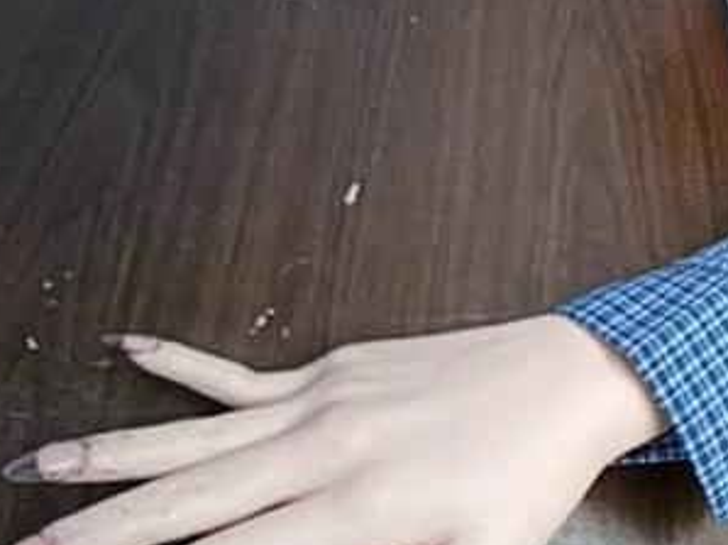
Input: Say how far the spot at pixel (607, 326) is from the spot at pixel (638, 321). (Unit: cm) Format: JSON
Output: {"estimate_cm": 1.0}
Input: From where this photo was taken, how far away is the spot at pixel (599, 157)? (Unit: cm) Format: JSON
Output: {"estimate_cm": 33.4}
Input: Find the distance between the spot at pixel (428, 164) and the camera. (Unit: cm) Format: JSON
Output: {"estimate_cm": 31.4}
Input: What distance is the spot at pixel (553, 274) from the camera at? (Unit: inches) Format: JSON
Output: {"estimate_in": 11.8}
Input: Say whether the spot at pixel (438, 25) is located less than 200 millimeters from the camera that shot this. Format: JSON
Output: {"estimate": false}
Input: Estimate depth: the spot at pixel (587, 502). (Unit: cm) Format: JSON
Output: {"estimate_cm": 25.9}
